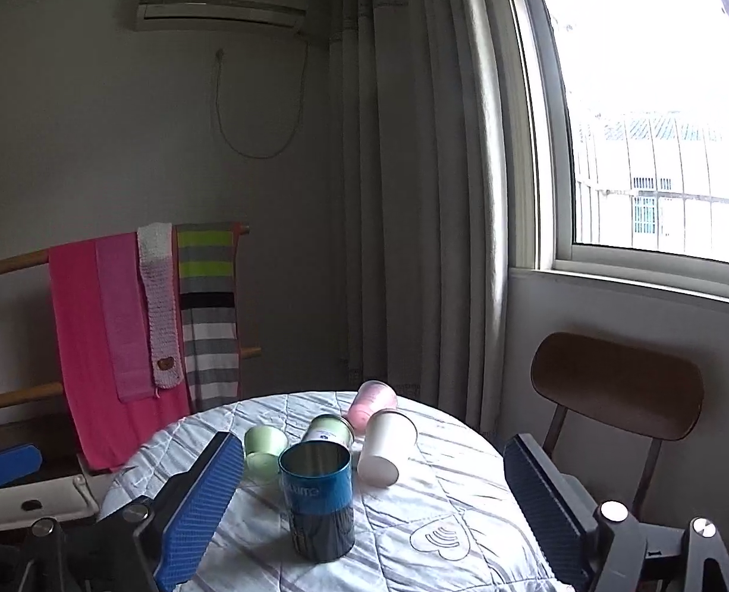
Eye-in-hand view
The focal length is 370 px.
distance camera the wooden chair near x=616, y=391
(a) 245.3cm (b) 64.5cm (c) 125.8cm (d) 478.3cm
Answer:
(b) 64.5cm
distance camera pixel x=442, y=236
(a) 46.1cm (b) 104.6cm (c) 69.5cm
Answer:
(b) 104.6cm
distance camera the white cup near x=386, y=454
(a) 56.9cm (b) 39.6cm
Answer:
(b) 39.6cm
